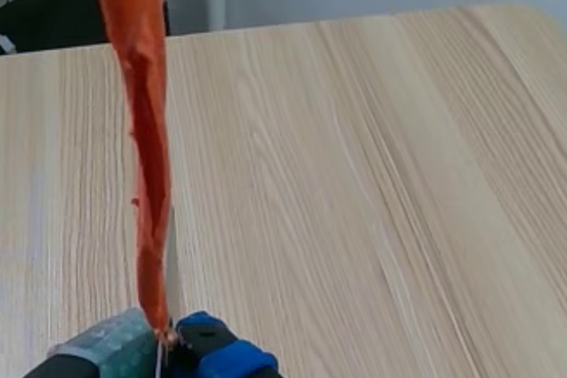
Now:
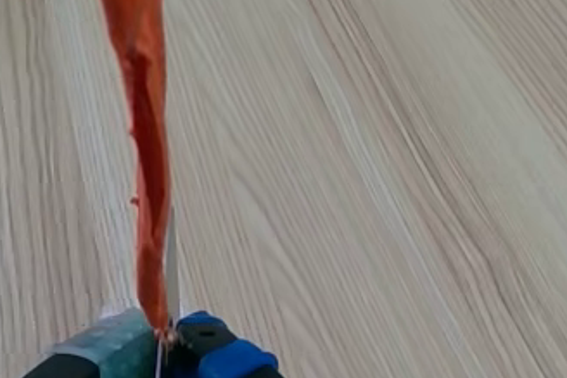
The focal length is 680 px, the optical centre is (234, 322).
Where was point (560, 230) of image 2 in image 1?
out of view
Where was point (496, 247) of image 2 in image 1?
out of view
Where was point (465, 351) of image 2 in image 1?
out of view
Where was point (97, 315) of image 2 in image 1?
out of view
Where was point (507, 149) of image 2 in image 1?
[539, 343]
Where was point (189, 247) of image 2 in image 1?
out of view
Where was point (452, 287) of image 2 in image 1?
out of view
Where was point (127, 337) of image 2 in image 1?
on the gripper
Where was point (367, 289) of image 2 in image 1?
out of view
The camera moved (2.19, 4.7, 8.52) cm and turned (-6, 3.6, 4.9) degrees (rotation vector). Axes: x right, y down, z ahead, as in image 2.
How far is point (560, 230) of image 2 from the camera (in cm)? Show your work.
Same point in image 1: out of view, so can't triangulate
Estimated depth ≈ 34.7 cm
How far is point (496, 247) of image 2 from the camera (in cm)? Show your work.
Same point in image 1: out of view, so can't triangulate
Estimated depth ≈ 34.2 cm
